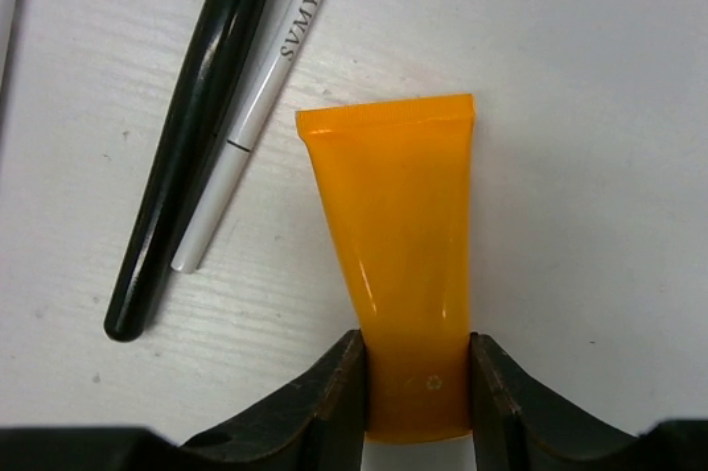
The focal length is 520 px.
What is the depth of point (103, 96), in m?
0.14
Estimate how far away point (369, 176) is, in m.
0.14
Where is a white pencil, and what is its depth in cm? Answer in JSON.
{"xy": [262, 95], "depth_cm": 14.5}
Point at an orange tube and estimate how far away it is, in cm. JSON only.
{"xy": [391, 161], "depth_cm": 13.5}
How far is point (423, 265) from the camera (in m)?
0.14
